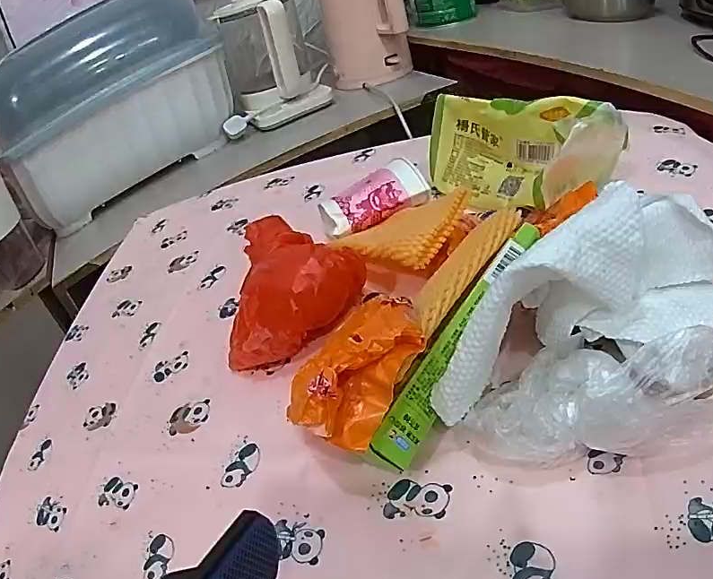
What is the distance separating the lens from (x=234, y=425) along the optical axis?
35.8cm

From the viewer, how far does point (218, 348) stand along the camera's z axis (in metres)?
0.429

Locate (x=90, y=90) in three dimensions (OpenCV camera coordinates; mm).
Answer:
(-435, -313, 760)

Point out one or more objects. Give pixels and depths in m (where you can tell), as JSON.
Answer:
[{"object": "white paper towel", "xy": [614, 268], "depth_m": 0.230}, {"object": "green box", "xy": [437, 364]}, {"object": "yellow-green snack bag", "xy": [507, 147], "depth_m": 0.442}, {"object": "clear plastic bag", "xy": [614, 393]}, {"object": "pink kettle", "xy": [363, 17], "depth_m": 0.868}, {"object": "red bag", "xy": [291, 295], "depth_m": 0.353}]

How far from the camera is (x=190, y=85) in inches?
31.36

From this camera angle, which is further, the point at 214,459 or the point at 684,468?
the point at 214,459

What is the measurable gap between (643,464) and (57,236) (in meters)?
0.904

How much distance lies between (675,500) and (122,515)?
33.8 cm

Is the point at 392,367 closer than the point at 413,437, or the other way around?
the point at 392,367

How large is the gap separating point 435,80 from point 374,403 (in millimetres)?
765

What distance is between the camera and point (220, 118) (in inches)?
33.94

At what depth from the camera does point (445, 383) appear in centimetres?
26.5

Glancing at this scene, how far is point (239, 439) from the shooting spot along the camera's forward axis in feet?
1.142

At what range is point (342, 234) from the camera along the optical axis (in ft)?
1.517

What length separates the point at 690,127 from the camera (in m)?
0.547

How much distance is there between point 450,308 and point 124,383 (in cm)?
29.7

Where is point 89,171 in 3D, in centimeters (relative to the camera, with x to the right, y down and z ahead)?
(-42.8, -18.8, 78.3)

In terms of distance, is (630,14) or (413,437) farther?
(630,14)
